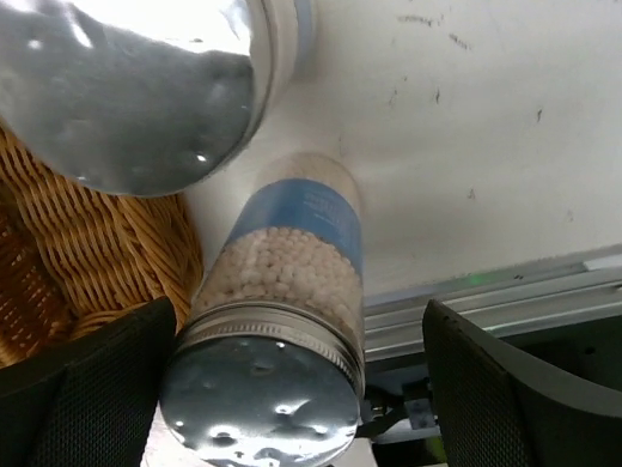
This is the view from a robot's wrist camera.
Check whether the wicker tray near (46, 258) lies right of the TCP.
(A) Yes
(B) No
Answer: B
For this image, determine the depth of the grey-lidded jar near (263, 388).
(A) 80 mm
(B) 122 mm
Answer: B
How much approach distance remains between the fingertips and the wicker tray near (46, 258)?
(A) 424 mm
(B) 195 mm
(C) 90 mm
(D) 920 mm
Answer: C
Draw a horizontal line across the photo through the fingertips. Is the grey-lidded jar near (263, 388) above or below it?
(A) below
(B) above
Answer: A
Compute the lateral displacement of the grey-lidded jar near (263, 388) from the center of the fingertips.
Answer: 8 mm left
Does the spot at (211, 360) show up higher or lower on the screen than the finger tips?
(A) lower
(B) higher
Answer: A
